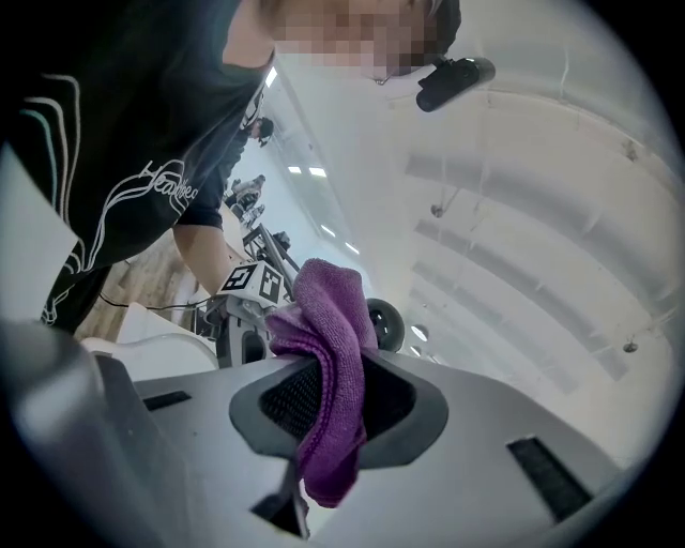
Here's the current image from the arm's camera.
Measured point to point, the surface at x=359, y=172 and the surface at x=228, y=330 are 286 cm apart.
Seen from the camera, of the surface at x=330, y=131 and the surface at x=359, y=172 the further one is the surface at x=359, y=172.
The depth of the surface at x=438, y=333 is 538 cm.
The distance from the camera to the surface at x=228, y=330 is 19 cm.
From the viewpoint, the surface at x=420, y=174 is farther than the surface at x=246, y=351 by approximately 234 cm.
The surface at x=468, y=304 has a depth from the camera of 360 cm.
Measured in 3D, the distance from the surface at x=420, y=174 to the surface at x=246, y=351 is 336 cm.
